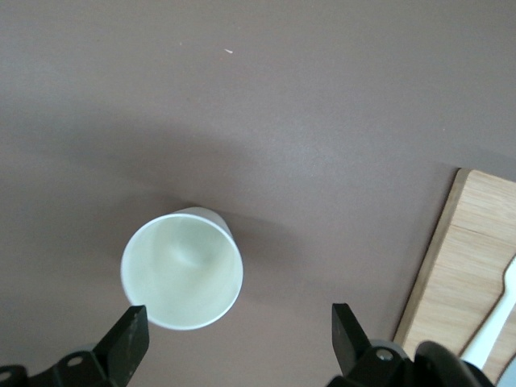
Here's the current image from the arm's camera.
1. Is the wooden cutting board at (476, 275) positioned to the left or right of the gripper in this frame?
Right.
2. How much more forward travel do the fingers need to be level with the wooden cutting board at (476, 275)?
11.3 centimeters.
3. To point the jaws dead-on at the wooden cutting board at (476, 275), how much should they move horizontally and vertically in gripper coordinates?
Right: 20.9 centimeters, down: 2.7 centimeters.
